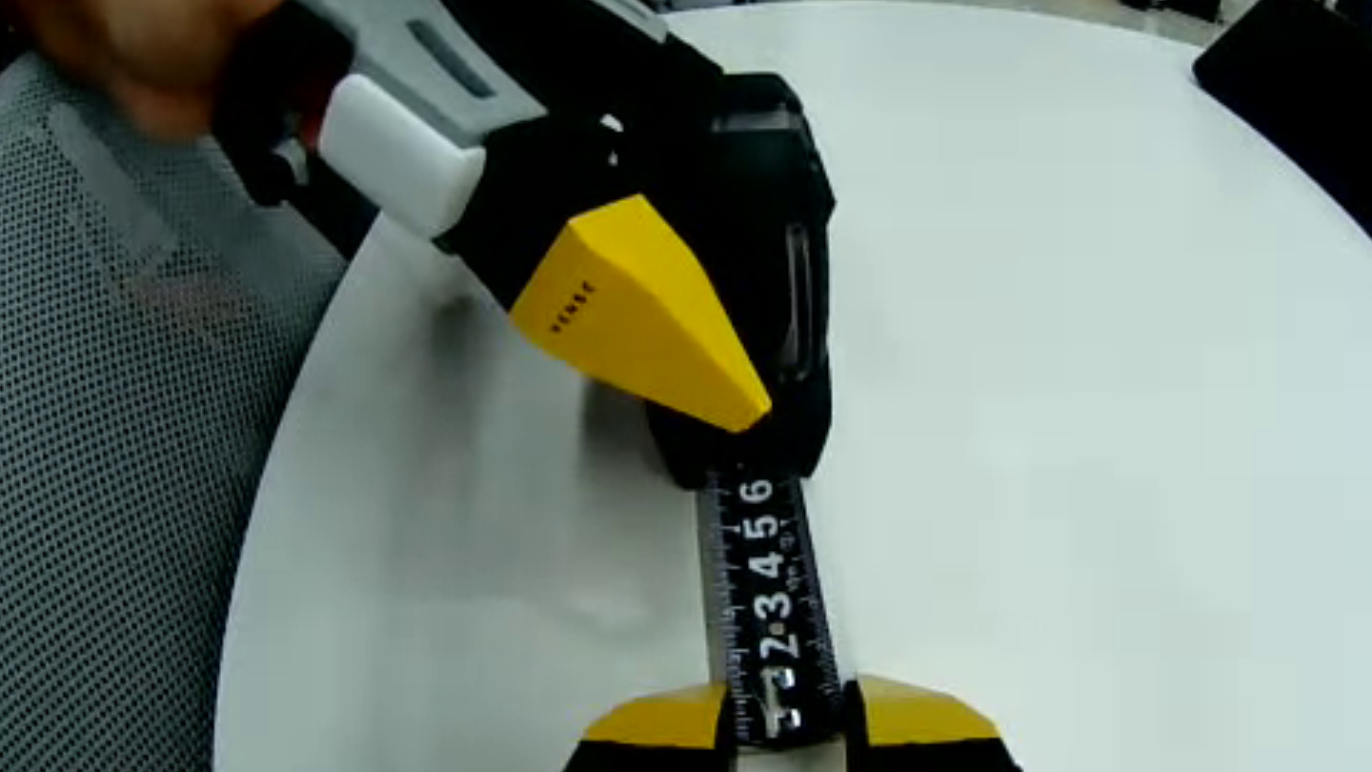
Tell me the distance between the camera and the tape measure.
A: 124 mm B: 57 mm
A
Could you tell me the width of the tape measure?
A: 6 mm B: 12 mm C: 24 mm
C
